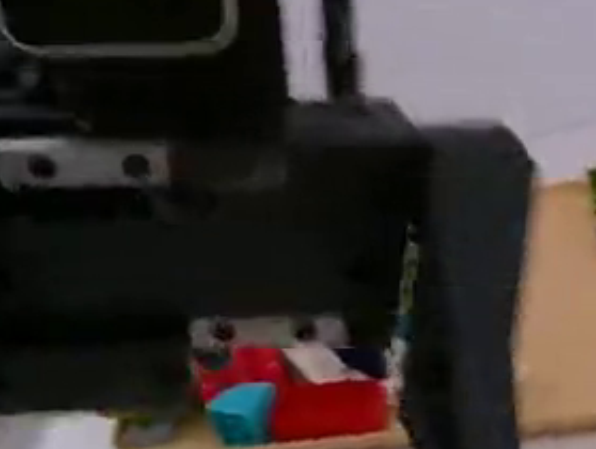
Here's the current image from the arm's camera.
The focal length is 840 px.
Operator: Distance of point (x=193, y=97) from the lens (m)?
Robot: ~0.175 m
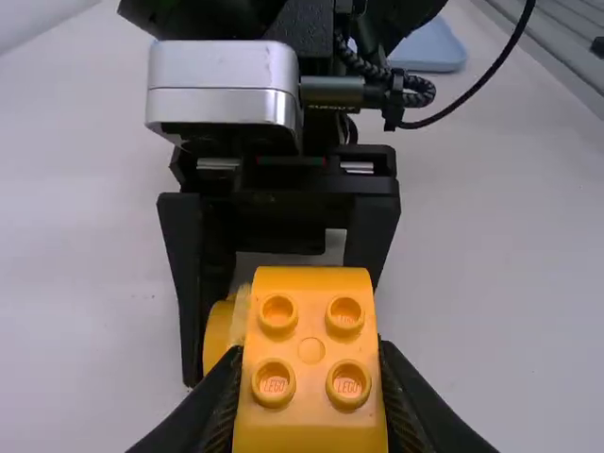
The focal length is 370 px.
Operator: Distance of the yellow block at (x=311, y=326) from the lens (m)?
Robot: ~0.087 m
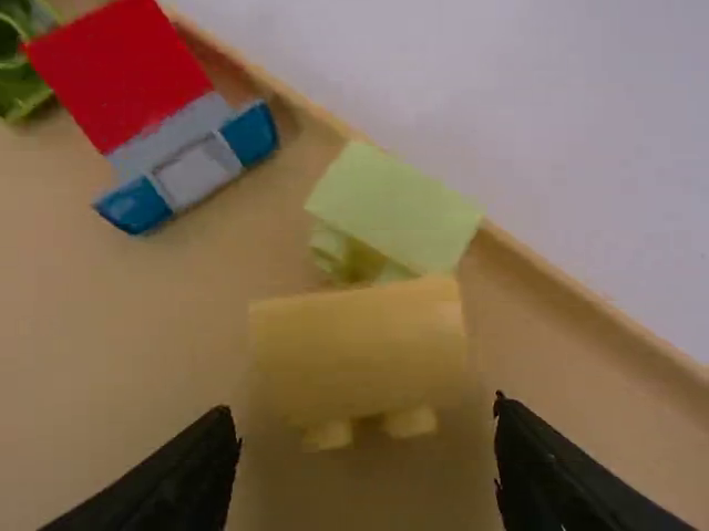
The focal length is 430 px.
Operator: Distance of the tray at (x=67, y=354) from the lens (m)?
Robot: ~0.108 m
